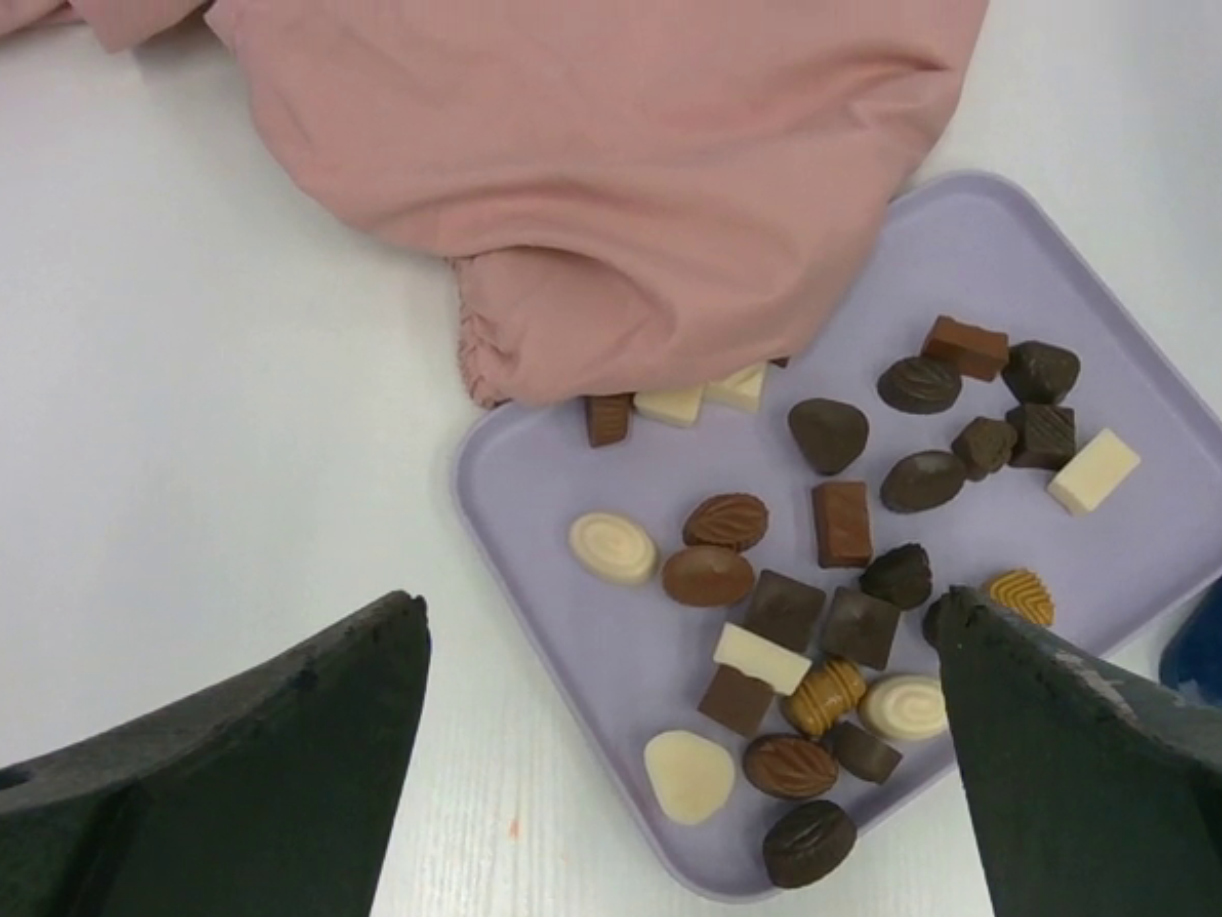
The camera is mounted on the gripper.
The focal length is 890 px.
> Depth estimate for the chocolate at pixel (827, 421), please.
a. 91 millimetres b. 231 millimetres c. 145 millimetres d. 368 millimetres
d
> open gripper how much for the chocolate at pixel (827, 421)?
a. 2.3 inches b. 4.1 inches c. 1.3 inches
c
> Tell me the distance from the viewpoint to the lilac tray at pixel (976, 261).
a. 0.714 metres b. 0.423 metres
b
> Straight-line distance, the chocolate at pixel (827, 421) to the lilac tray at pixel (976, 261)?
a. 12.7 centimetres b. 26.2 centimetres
a
